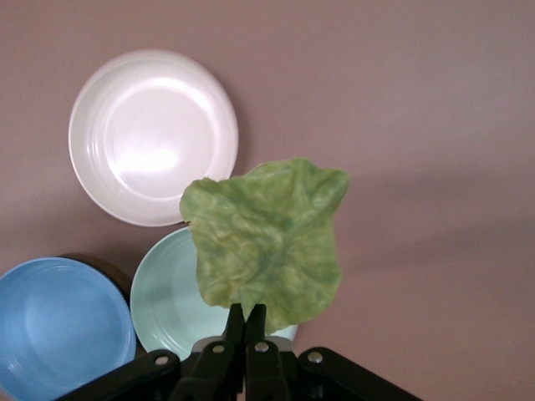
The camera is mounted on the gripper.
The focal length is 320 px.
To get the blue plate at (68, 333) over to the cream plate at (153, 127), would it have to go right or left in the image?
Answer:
Right
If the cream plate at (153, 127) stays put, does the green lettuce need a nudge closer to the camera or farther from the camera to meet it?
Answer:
Farther
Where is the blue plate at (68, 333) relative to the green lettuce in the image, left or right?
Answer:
Left
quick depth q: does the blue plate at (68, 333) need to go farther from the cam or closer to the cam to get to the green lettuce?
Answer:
Closer
